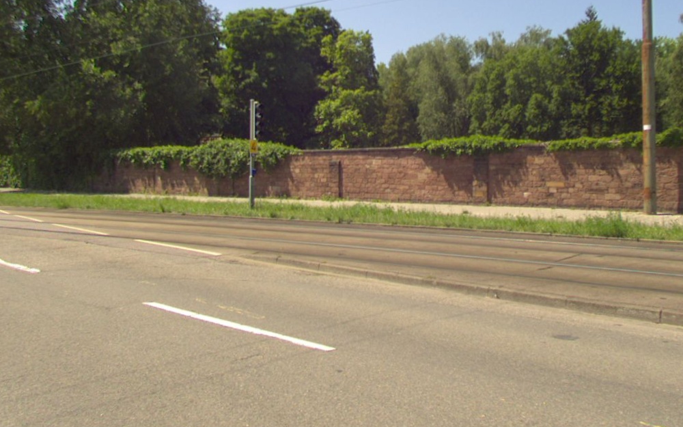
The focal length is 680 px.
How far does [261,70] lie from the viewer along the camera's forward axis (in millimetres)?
79250

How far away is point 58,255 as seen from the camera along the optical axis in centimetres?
1246

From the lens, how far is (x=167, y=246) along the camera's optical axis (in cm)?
1370

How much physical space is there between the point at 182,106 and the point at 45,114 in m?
7.76

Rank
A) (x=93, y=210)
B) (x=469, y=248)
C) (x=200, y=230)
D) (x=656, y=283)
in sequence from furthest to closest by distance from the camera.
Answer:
(x=93, y=210)
(x=200, y=230)
(x=469, y=248)
(x=656, y=283)

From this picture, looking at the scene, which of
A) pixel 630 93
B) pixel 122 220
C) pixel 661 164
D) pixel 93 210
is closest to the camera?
pixel 661 164

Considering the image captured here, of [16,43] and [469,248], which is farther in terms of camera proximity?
[16,43]

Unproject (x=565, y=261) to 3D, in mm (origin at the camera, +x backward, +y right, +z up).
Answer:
(-10784, 3549, -734)

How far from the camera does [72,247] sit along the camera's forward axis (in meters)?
13.7

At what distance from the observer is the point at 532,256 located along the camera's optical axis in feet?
38.2

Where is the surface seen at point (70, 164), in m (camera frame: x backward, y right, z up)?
(-41.64, -16.36, 2.93)

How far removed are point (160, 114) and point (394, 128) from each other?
133ft

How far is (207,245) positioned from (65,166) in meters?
31.2

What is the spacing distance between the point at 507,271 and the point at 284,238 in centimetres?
627

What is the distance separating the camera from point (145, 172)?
37248 mm

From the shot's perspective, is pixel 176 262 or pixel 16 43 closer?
pixel 176 262

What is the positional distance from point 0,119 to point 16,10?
24.8 feet

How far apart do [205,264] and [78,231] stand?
756 cm

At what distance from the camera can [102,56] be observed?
4038cm

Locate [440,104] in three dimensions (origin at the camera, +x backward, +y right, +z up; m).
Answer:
(-78.62, 11.56, 12.40)

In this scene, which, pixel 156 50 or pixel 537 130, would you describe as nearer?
pixel 156 50

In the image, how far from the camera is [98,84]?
39.3 metres

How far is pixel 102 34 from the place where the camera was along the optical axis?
41150 millimetres
